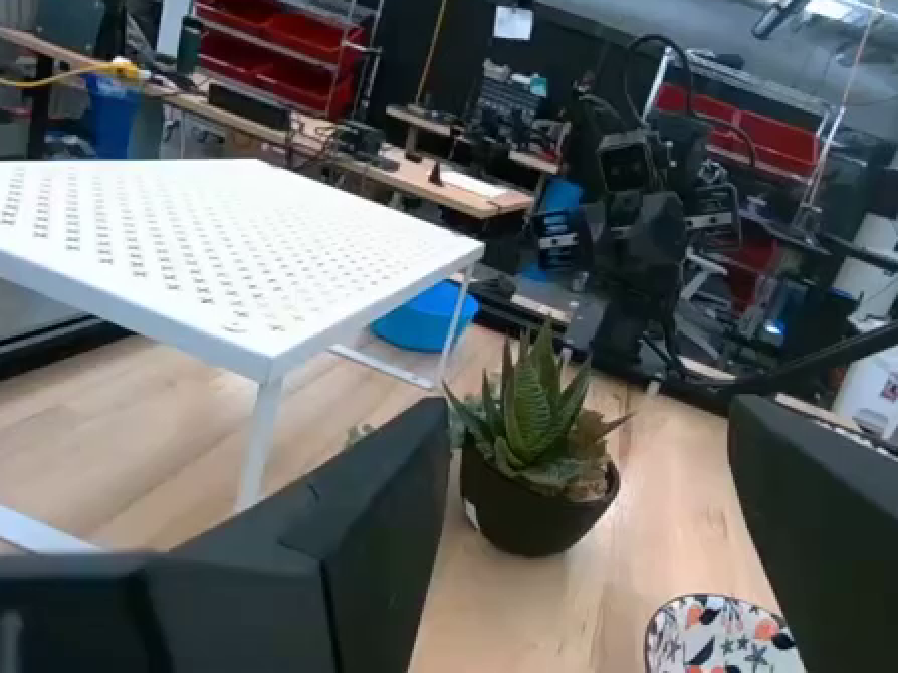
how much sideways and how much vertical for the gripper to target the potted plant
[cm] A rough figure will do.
left: 1 and down: 15
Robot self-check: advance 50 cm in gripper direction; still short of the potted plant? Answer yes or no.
no
